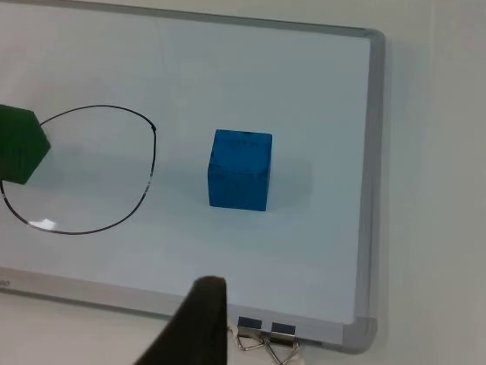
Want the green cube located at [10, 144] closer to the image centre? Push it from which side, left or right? left
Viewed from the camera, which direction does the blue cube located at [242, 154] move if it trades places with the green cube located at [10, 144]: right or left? left
